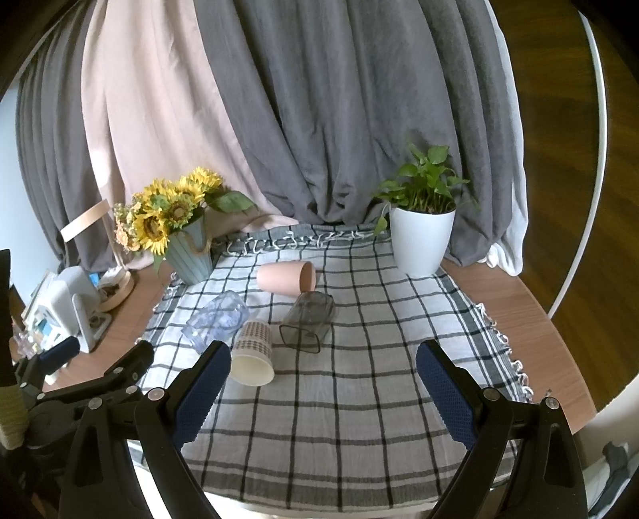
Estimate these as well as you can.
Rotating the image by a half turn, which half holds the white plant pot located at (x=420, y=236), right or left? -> Left.
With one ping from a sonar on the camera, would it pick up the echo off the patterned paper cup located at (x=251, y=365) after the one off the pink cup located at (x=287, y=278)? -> No.
